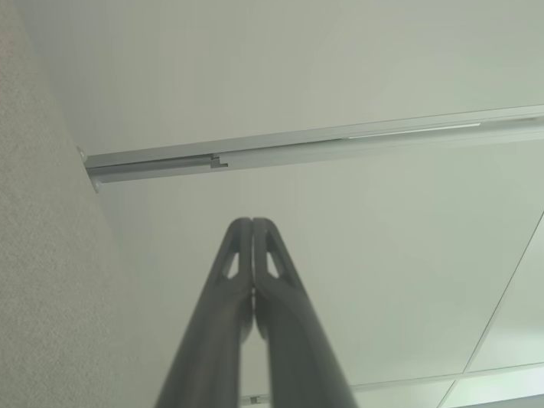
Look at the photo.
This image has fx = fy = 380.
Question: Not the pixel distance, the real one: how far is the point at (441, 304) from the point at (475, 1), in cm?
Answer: ~78.5cm

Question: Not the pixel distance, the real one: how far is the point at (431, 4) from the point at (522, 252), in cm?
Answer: ~70.3cm

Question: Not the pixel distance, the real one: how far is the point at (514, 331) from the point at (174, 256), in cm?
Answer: ~107.7cm

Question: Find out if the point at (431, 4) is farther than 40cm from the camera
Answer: yep

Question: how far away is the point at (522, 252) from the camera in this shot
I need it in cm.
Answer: ~97.6cm

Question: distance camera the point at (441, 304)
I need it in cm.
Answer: ~107.2cm

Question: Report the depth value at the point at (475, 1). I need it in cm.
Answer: ~59.0cm

